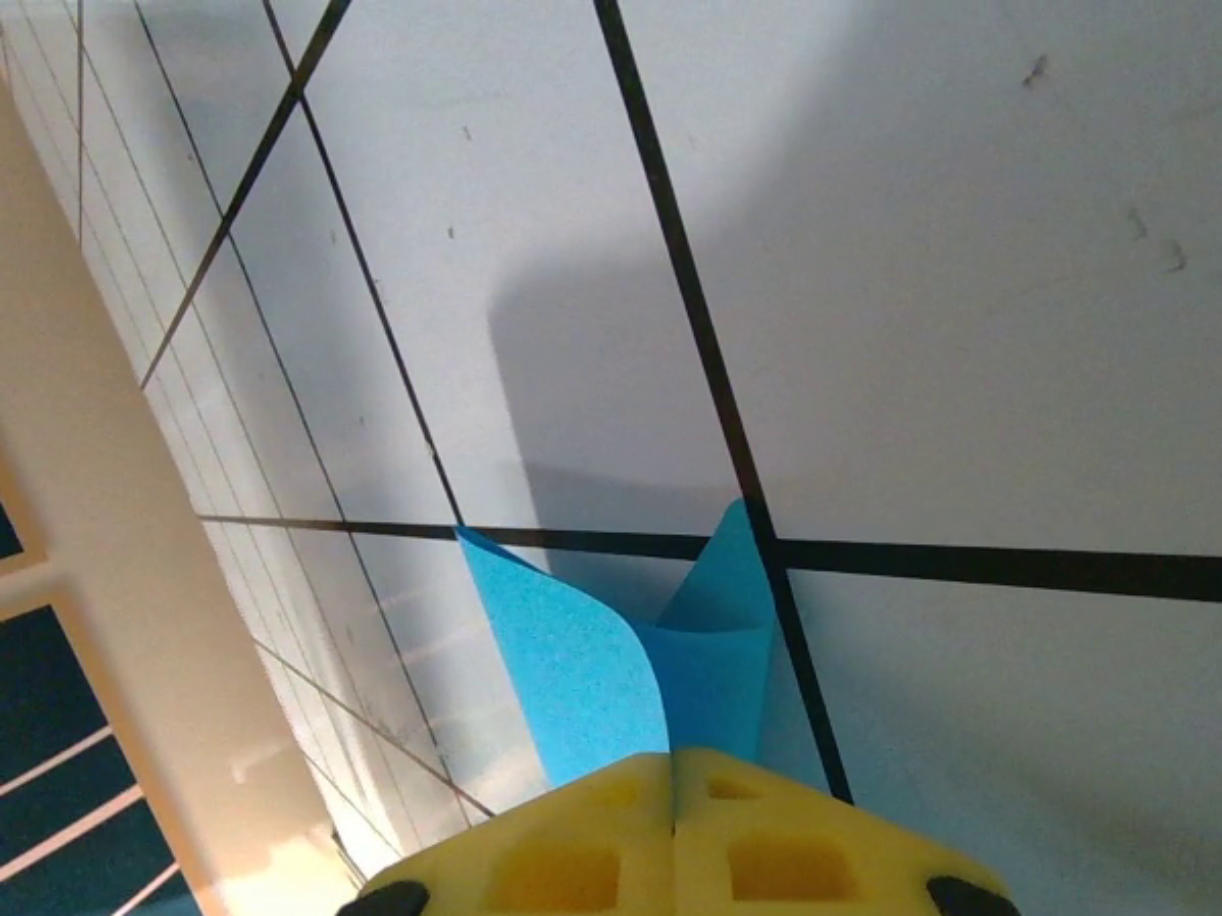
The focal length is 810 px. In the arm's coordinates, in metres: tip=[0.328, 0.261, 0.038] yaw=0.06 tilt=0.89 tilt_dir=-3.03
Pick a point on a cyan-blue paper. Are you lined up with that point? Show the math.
Cyan-blue paper: at (608, 684)
Going straight down, the gripper lands at: (816, 696)
Gap right in the image ~ -0.027 m
Gap up in the image ~ -0.008 m
Image right, in the arm's axes = (cos(yaw), sin(yaw)) = (cos(0.06), sin(0.06)) = (0.998, 0.060)
Image up, in the arm's axes = (-sin(yaw), cos(yaw)) = (-0.060, 0.998)
Move = gap right * image right + gap up * image up = -0.027 * (0.998, 0.060) + (-0.008) * (-0.060, 0.998) = (-0.026, -0.010) m
Goal = tip + move = (0.328, 0.261) + (-0.026, -0.010) = (0.302, 0.251) m
Length of the move = sqrt((-0.026)**2 + (-0.010)**2) = 0.028 m
Lined up (within 0.02 m)? 0.028 >= 0.02, so no
